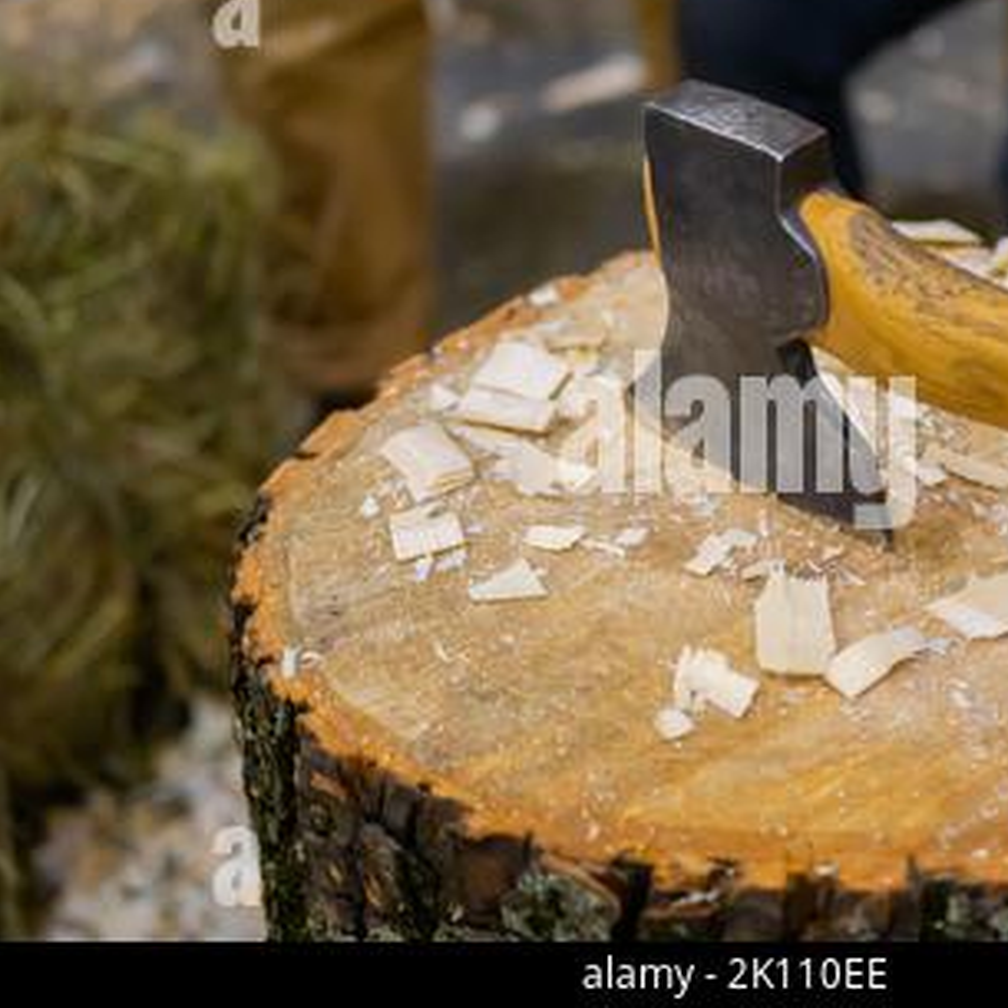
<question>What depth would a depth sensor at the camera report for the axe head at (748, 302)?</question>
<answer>106 cm</answer>
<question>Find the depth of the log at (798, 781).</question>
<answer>99 cm</answer>
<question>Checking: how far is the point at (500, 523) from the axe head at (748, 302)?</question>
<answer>13 cm</answer>
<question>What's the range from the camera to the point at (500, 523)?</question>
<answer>109 cm</answer>
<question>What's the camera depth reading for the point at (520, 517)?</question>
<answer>110 cm</answer>
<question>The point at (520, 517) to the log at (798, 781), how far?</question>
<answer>17 cm</answer>
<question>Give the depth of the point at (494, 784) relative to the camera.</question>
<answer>99 cm</answer>
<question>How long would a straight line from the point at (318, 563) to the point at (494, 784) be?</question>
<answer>13 cm</answer>
